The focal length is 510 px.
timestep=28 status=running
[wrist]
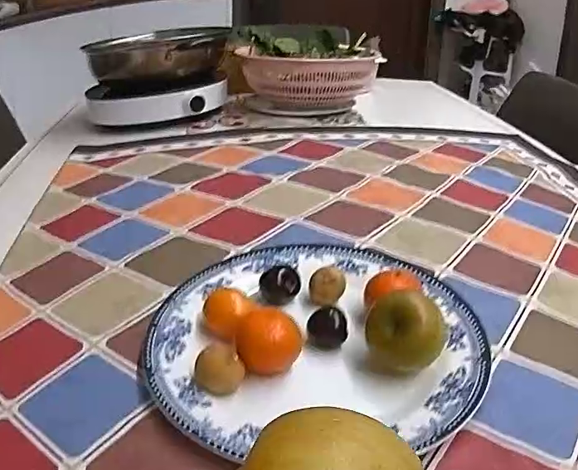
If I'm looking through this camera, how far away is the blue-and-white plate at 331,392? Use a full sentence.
In camera coordinates, the blue-and-white plate at 331,392 has a depth of 283 mm.
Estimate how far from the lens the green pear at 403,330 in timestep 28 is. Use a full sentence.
The distance between the camera and the green pear at 403,330 in timestep 28 comes out to 277 mm.
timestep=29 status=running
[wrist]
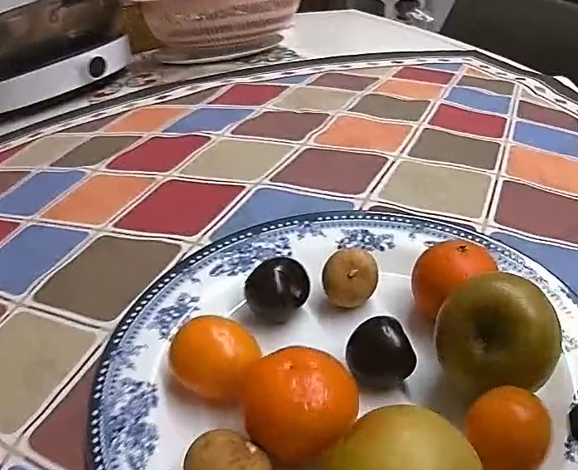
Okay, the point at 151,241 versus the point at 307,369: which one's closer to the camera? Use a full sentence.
In the depth comparison of the point at 151,241 and the point at 307,369, the closer one is the point at 307,369.
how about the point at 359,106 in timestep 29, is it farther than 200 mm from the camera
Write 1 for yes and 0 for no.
1
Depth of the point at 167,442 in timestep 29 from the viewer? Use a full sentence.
The point at 167,442 in timestep 29 appears at a camera distance of 170 mm.
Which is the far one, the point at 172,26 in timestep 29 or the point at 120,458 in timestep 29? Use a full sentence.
Of the point at 172,26 in timestep 29 and the point at 120,458 in timestep 29, the camera is farther from the point at 172,26 in timestep 29.
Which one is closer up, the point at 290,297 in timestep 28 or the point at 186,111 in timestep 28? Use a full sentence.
Between the point at 186,111 in timestep 28 and the point at 290,297 in timestep 28, the nearer to the camera turns out to be the point at 290,297 in timestep 28.
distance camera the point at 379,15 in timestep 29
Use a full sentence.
The point at 379,15 in timestep 29 appears at a camera distance of 2046 mm.
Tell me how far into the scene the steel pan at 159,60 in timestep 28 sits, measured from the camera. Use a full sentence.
From where the picture was taken, the steel pan at 159,60 in timestep 28 is about 757 mm away.
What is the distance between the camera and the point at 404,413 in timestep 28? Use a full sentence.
The point at 404,413 in timestep 28 has a depth from the camera of 260 mm.
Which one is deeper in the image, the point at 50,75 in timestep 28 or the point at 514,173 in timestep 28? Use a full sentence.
Ranking the point at 514,173 in timestep 28 and the point at 50,75 in timestep 28 by depth, the farther comes out as the point at 50,75 in timestep 28.
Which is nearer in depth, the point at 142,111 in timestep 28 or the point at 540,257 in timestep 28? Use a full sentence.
Weighing the point at 142,111 in timestep 28 against the point at 540,257 in timestep 28 for camera distance, the nearer is the point at 540,257 in timestep 28.
